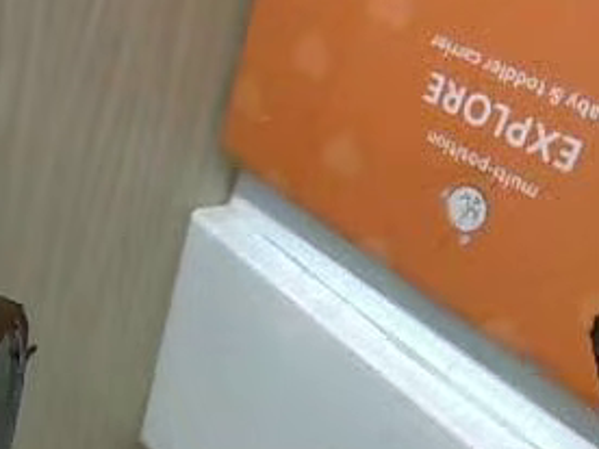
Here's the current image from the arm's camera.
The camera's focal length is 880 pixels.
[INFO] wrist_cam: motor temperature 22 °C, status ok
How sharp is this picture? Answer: The picture is somewhat soft and blurry, though the larger text can still be read.
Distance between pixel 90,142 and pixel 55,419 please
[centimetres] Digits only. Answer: 14.3
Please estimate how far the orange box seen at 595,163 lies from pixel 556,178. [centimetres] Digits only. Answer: 1.4
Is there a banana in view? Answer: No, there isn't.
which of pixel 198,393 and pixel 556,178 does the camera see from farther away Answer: pixel 198,393
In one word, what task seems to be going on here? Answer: Unclear
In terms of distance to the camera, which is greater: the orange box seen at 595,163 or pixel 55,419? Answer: pixel 55,419
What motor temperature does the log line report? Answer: 22 °C
